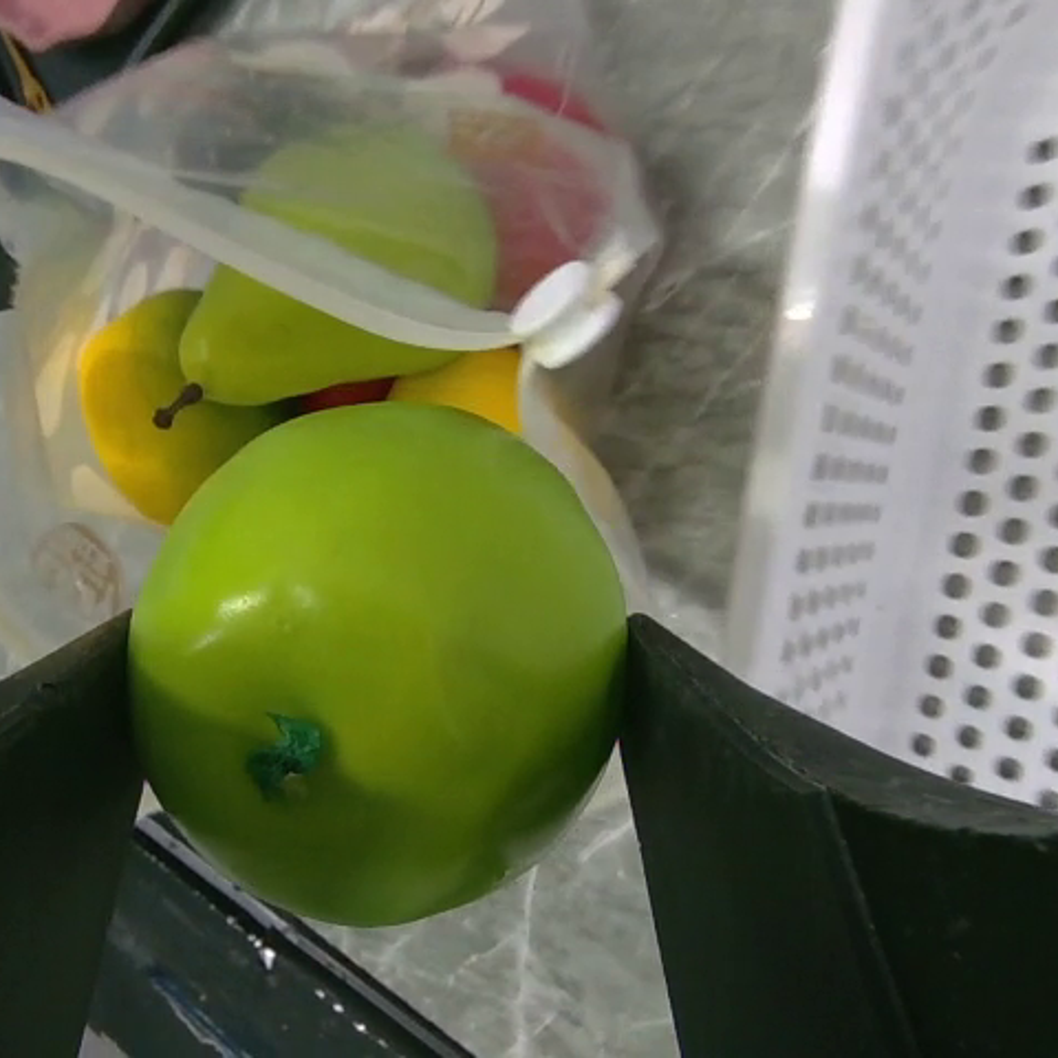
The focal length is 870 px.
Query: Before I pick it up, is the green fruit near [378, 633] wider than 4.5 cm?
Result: Yes
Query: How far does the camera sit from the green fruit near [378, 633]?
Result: About 4.1 in
